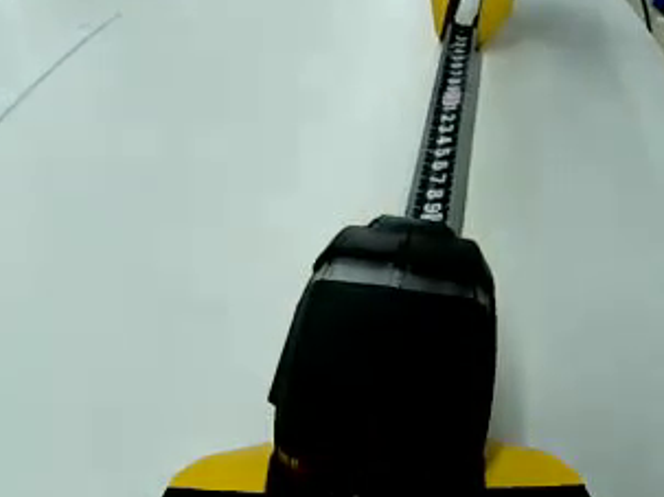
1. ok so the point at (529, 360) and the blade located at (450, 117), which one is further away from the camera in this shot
The blade located at (450, 117), by depth.
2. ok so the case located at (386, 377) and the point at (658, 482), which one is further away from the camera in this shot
The point at (658, 482), by depth.
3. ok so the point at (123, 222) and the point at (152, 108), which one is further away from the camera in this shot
The point at (152, 108), by depth.
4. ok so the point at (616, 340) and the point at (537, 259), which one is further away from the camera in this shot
The point at (537, 259), by depth.
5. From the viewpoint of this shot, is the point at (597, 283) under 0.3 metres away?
yes
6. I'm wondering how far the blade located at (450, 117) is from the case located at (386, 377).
approx 0.204 metres
